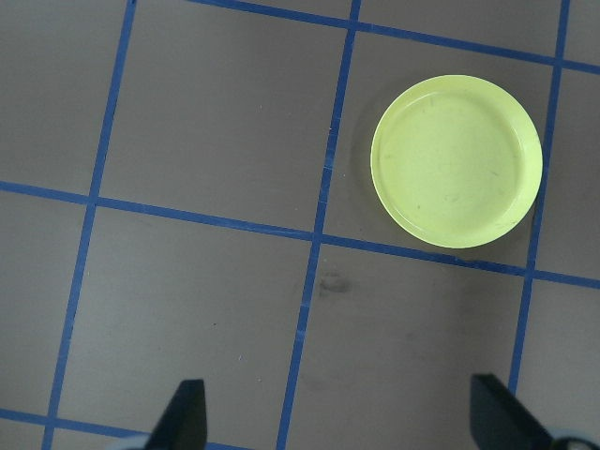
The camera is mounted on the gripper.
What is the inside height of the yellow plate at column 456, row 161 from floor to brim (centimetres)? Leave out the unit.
1.4
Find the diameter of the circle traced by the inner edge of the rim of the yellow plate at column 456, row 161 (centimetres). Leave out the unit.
17.2
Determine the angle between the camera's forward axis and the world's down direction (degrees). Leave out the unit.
2
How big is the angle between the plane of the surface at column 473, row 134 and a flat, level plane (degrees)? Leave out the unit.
2
